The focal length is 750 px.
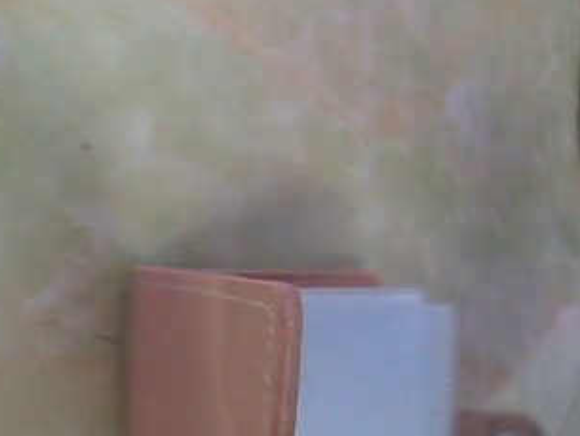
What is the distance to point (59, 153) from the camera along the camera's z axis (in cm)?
14.7

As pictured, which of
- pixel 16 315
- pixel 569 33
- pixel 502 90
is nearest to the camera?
pixel 16 315

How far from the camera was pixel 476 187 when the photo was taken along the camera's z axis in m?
0.274

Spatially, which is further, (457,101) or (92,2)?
(457,101)

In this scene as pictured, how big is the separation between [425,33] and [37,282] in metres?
0.157

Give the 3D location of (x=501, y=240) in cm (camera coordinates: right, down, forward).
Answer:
(8.1, 0.9, 29.0)

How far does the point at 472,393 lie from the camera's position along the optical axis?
0.904ft

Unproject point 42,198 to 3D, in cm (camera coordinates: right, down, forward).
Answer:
(-4.8, -0.4, 14.4)

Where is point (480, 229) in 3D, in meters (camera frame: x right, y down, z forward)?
(0.070, 0.004, 0.278)

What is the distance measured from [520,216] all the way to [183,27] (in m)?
0.181

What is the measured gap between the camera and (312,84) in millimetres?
204

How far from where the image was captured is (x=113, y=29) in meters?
0.156

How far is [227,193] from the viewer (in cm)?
18.1

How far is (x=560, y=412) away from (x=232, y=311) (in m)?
0.268

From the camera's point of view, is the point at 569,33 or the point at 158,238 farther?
the point at 569,33

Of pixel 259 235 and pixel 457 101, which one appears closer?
pixel 259 235

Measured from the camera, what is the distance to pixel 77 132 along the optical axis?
0.492ft

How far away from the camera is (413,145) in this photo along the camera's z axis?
24.2 centimetres

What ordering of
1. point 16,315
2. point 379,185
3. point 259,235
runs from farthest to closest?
point 379,185
point 259,235
point 16,315

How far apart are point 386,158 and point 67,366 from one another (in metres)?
0.121

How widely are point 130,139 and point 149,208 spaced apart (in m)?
0.016

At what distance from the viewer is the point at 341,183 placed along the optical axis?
21.5cm

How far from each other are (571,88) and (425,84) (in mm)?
122
